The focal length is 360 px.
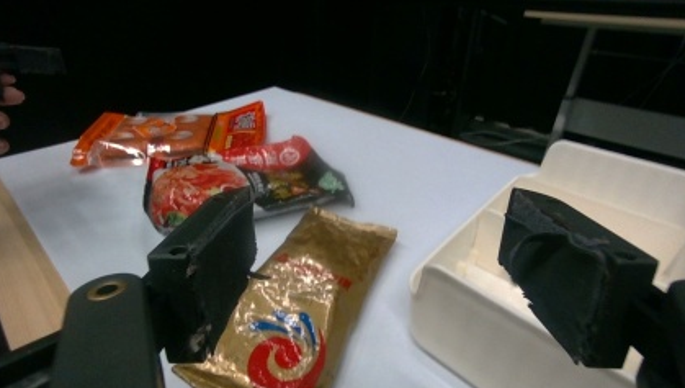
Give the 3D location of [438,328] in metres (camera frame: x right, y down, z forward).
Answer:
(0.060, 0.084, 0.222)

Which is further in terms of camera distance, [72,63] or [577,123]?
[577,123]

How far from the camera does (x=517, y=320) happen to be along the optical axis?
17.0cm

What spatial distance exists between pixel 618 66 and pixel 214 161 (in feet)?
6.176

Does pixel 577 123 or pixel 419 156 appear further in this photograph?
pixel 577 123

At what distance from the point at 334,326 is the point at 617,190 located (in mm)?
273

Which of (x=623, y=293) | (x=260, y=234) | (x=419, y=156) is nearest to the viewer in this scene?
(x=623, y=293)

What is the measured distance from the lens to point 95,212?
0.394 m

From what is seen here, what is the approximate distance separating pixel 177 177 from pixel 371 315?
0.256 m

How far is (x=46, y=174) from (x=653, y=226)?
25.93 inches

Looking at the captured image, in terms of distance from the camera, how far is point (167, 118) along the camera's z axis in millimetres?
577

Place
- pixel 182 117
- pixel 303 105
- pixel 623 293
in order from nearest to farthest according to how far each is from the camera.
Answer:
1. pixel 623 293
2. pixel 182 117
3. pixel 303 105

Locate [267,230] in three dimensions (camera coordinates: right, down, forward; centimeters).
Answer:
(-7.8, 3.7, 37.0)

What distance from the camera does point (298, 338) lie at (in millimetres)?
231

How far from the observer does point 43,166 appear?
481 mm

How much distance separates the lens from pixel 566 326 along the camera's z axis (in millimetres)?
74

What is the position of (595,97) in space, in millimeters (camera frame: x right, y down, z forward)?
(1211, -462, 1685)

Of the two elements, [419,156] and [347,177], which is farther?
[419,156]

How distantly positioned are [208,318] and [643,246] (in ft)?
1.096

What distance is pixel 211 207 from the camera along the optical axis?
0.283 feet

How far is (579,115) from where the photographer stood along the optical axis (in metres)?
1.549

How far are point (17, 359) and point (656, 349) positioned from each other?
10.2cm

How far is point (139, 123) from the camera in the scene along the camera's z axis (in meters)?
0.553
